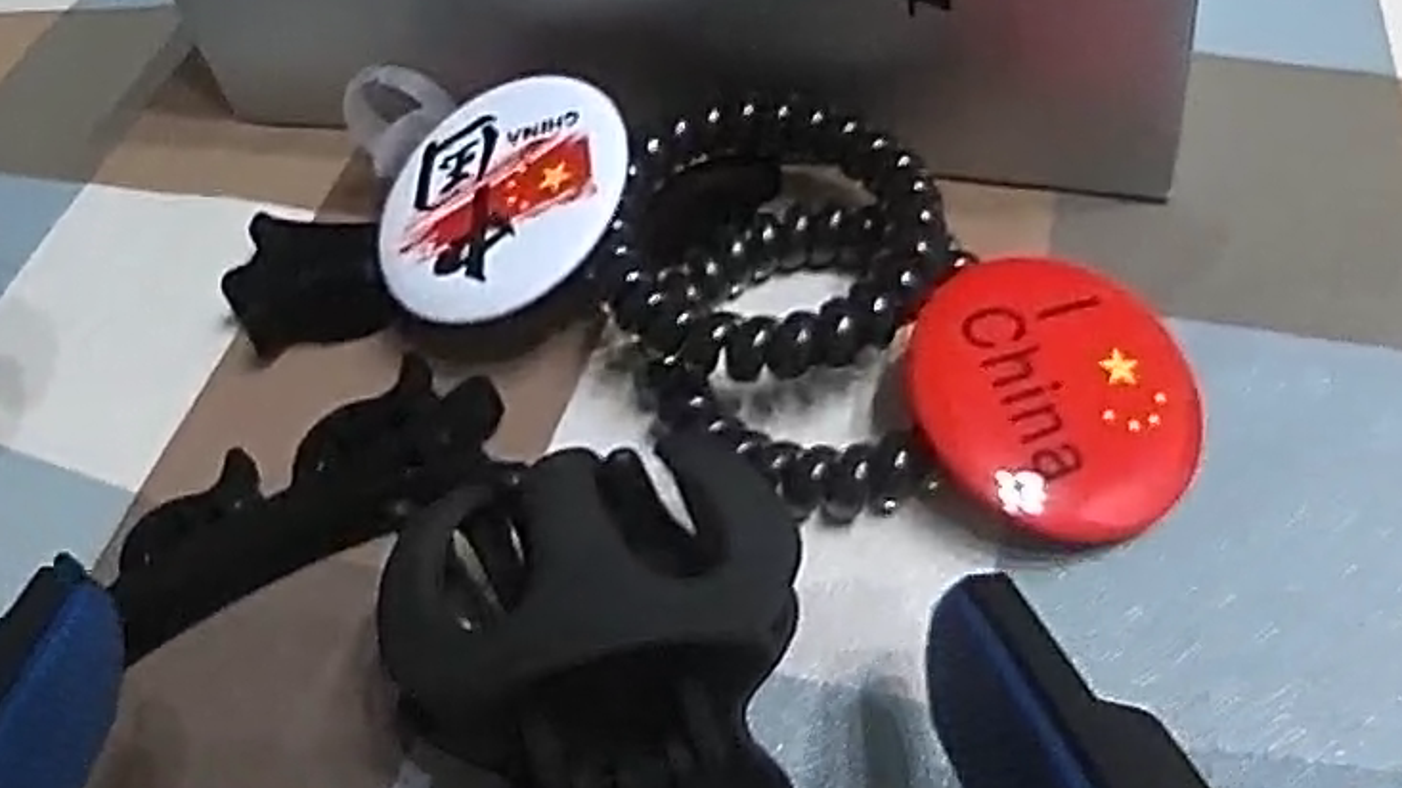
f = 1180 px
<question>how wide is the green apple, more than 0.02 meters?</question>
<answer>I can't answer that: there isn't a green apple in the photo.</answer>
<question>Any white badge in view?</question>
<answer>Yep.</answer>
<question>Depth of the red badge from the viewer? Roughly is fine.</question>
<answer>Around 0.14 meters.</answer>
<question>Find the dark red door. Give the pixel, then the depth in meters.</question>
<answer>I can't tell, because I don't see any dark red door.</answer>
